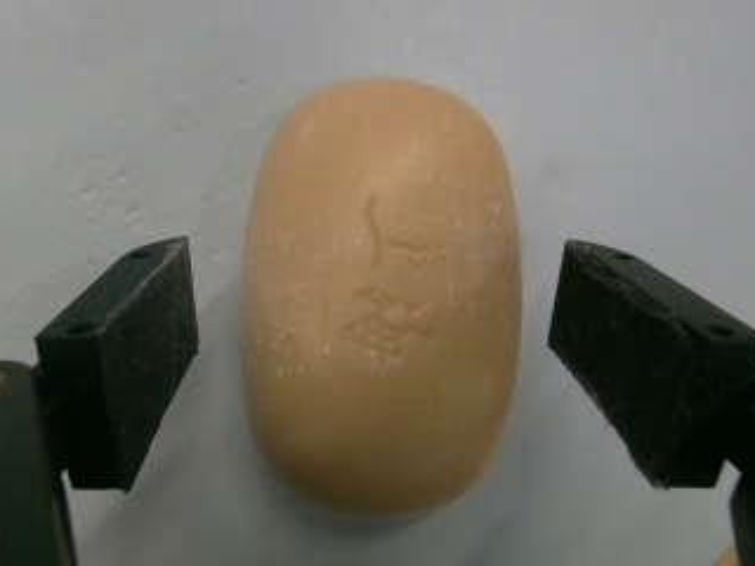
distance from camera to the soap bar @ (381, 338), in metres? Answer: Close to 0.099 metres.
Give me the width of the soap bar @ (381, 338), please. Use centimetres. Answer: Around 5.6 centimetres, I'd say.
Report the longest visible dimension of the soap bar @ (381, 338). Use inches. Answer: Somewhere around 3.6 inches.
